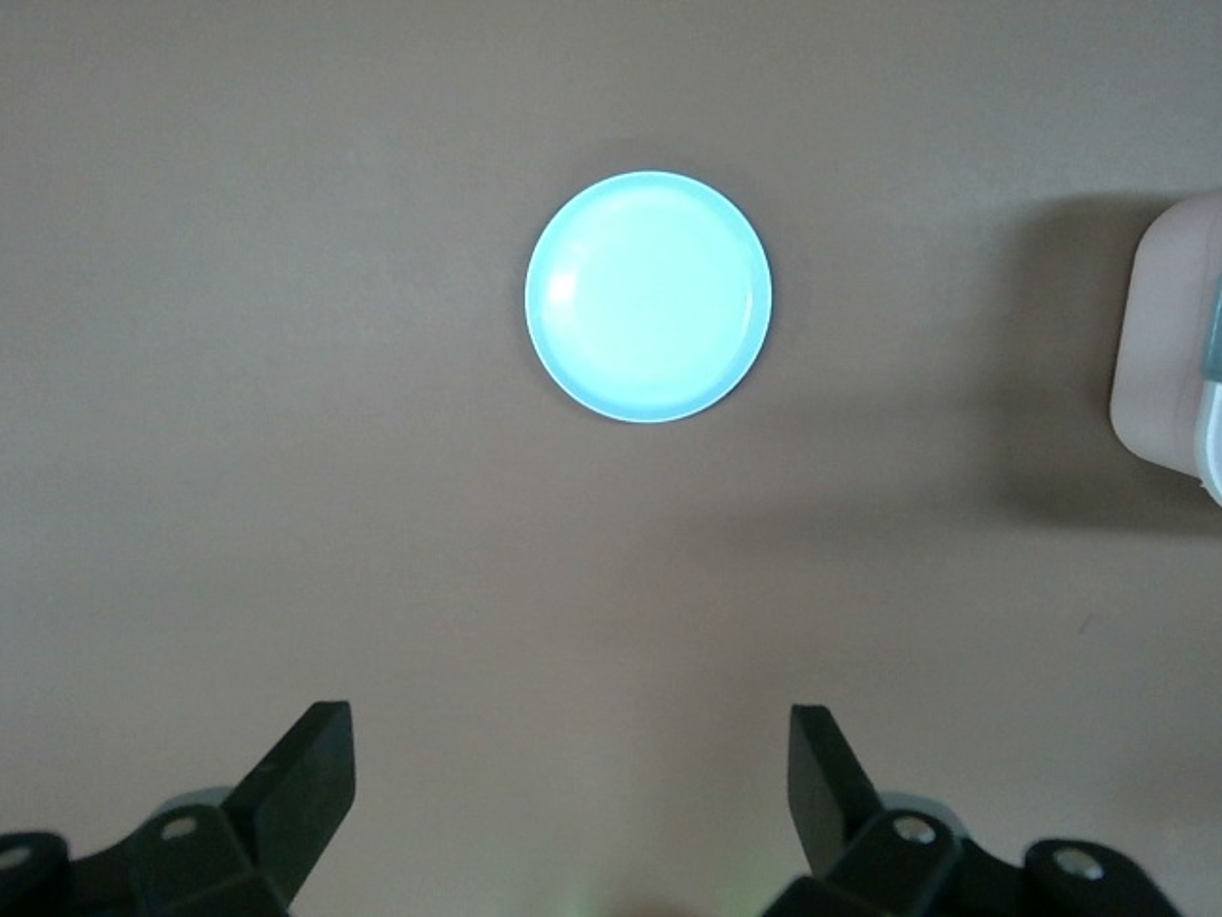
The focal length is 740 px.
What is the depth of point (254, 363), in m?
0.599
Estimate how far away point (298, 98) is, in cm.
56.1
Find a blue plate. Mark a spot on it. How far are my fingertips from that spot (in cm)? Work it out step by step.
Where the fingertips would meet: pixel (570, 746), depth ≈ 16.4 cm
Blue plate: pixel (646, 277), depth ≈ 57.1 cm
Ahead = object depth - fingertip depth = 57.1 - 16.4 = 40.7 cm
Right of the fingertips ≈ 3.3 cm
Down from the fingertips ≈ -20.8 cm
Distance = sqrt(ahead^2 + right^2 + down^2) = sqrt(40.7^2 + 3.3^2 + (-20.8)^2) = 45.8 cm
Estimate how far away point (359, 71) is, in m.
0.556
